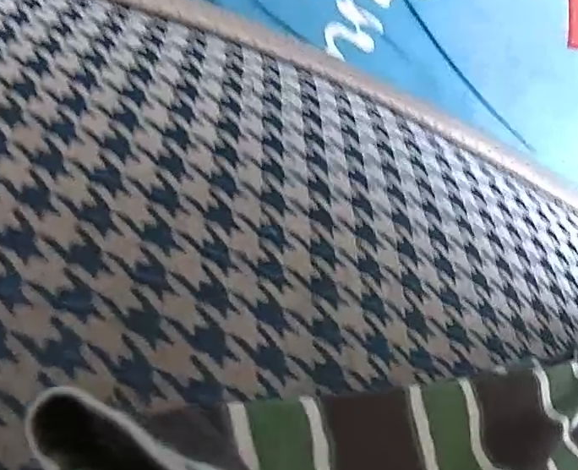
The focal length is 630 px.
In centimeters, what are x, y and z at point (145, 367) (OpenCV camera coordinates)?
(-4.7, 4.3, 20.1)

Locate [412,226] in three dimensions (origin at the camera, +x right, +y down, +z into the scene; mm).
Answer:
(68, -6, 343)

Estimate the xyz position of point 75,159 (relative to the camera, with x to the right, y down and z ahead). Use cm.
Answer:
(-8.9, -3.5, 25.5)

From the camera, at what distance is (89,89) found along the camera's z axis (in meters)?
0.294

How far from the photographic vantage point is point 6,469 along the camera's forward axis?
0.505 ft

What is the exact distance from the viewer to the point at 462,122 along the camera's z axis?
0.493m

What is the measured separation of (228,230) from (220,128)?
7.3cm

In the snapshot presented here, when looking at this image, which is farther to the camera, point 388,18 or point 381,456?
point 388,18

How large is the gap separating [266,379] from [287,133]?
0.164 meters

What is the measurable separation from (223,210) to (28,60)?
12.9cm

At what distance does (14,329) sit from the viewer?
0.188m

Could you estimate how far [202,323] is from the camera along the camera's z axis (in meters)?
0.227

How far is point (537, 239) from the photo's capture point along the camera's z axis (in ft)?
1.394

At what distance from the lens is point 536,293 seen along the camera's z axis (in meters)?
0.367

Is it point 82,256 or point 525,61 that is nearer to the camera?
point 82,256

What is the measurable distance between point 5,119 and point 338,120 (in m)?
0.205

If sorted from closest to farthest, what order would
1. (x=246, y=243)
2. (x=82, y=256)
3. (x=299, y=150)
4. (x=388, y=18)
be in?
(x=82, y=256) < (x=246, y=243) < (x=299, y=150) < (x=388, y=18)

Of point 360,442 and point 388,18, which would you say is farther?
point 388,18

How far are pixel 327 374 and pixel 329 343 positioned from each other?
0.016 meters

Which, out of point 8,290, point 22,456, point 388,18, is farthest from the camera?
point 388,18

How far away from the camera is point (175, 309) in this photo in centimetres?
22.5

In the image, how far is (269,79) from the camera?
15.18 inches

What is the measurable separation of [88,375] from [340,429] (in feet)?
0.287
